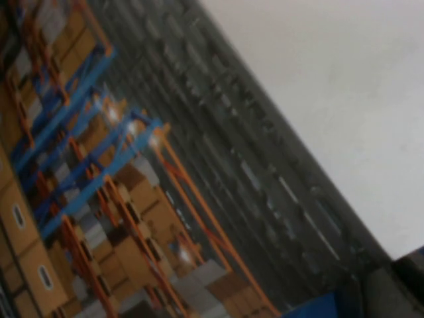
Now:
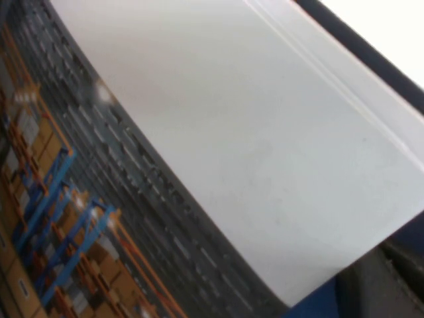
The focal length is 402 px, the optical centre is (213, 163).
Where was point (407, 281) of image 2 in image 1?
on the gripper
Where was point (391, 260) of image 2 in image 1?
on the gripper
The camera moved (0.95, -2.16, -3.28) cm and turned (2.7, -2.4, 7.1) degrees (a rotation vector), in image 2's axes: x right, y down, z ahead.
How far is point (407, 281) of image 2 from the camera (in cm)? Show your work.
Match in image 1: it moves with the camera, so can't triangulate
Depth by eye ~ 9.0 cm
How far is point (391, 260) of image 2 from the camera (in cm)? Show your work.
Match in image 1: it moves with the camera, so can't triangulate
Depth by eye ~ 9.6 cm
